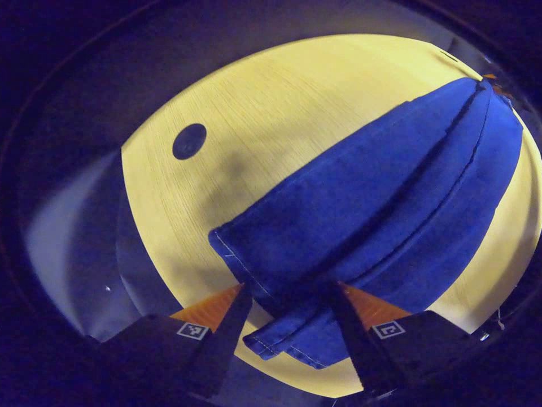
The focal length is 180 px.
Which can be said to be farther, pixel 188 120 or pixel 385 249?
pixel 188 120

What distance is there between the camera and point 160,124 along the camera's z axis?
220 mm

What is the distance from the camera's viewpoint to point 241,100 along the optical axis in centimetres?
19.7

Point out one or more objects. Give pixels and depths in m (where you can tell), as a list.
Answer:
- cuffs [291,333]
- pale wooden table [268,102]: 0.189 m

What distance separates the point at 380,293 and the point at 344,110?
0.22 meters

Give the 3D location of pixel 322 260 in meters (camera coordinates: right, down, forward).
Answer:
(0.045, 0.058, 0.149)

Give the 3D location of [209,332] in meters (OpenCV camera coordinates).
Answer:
(-0.035, 0.077, 0.069)

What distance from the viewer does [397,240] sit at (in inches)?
5.23

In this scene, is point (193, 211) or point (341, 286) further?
point (193, 211)

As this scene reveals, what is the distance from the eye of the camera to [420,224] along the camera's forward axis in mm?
129

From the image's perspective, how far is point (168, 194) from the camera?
0.652 ft

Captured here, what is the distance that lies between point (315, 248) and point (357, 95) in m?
0.21

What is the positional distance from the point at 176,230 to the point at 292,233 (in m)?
0.13

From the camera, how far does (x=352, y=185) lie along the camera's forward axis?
15.2cm

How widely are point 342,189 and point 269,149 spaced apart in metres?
0.09

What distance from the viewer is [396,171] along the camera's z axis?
0.14 m

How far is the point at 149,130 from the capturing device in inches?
8.88
